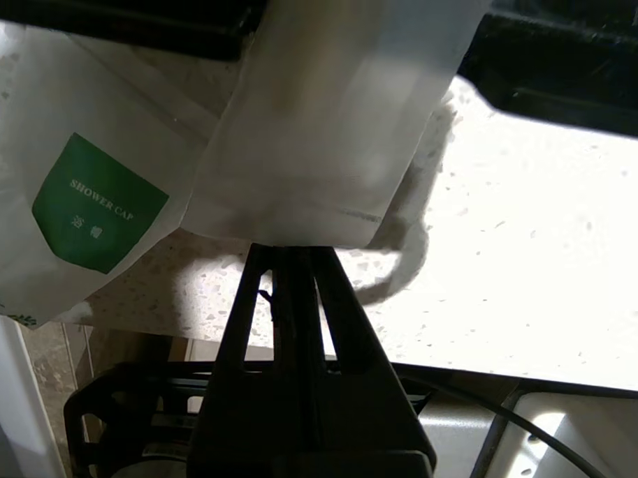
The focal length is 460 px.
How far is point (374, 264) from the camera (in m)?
0.169
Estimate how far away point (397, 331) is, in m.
0.190
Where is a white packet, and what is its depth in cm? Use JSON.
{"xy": [35, 240], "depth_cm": 12.0}
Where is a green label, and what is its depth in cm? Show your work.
Location: (97, 205)
Edge pixels: (44, 179), (137, 242)
Size in the image = sqrt((137 - 44)^2 + (242 - 179)^2) = 112 px
Physical size: about 2.8 cm
Distance from the camera = focal length * physical size / size in the image = 460 * 2.8 / 112 = 11.5 cm
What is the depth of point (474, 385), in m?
0.302
